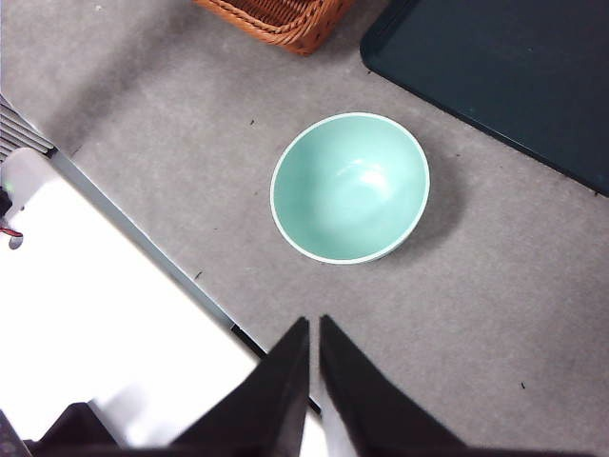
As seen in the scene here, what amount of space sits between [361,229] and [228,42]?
266 mm

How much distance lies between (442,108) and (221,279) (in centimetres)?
24.5

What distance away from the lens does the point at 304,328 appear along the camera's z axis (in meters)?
0.114

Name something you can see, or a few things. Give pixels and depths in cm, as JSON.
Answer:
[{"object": "green bowl", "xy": [351, 187], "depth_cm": 37.0}]

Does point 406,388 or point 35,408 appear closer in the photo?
point 406,388

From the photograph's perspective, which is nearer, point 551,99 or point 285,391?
point 285,391

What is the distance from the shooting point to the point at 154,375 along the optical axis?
1.230ft

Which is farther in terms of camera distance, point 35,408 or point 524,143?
point 35,408

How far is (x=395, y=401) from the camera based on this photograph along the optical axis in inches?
3.06

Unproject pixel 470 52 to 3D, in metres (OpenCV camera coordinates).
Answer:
(0.139, -0.153, 0.378)

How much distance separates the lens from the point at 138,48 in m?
0.506

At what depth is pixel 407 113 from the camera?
383 millimetres

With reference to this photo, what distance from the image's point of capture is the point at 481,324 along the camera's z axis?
314mm

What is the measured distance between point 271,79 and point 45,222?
288 millimetres

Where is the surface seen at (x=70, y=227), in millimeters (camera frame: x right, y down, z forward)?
(-254, 0, 455)

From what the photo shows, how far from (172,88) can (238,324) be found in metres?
0.273

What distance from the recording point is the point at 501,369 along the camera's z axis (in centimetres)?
30.2

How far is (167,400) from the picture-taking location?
36.5 cm
